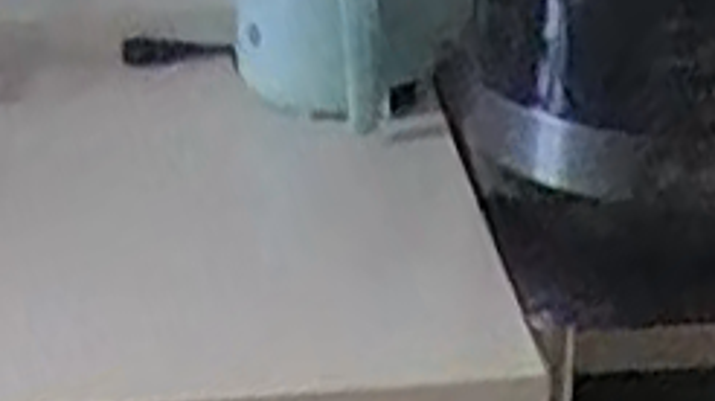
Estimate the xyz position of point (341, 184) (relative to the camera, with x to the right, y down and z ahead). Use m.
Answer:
(-0.014, -0.014, 1.467)

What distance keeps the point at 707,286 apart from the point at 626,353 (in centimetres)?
7.4

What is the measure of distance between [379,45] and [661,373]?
1.360 feet

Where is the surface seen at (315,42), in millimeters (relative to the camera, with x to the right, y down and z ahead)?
(-35, -132, 1403)

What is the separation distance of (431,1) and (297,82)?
0.454 ft

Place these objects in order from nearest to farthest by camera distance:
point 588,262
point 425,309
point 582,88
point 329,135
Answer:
point 588,262 < point 582,88 < point 329,135 < point 425,309

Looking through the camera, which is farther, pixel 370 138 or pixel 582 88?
pixel 370 138

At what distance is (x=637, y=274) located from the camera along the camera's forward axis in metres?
1.096

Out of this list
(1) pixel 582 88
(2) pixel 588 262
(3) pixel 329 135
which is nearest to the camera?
(2) pixel 588 262

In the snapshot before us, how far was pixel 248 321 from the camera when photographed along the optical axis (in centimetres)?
149.7

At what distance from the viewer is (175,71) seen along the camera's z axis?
1.485m

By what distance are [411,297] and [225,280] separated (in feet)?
0.575

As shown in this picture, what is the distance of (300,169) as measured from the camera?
145.2 centimetres

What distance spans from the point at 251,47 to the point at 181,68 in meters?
0.090

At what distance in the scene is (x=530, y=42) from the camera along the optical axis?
3.850 feet

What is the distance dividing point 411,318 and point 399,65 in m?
0.272

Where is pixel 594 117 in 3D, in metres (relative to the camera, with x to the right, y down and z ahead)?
(0.171, -0.060, 1.209)

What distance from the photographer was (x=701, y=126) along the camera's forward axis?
1082 millimetres

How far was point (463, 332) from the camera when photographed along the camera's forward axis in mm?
1626

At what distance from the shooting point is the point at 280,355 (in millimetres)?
1500

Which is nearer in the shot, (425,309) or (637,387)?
(637,387)

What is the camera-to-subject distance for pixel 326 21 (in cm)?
139.0

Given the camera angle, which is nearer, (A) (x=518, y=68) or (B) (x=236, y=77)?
(A) (x=518, y=68)
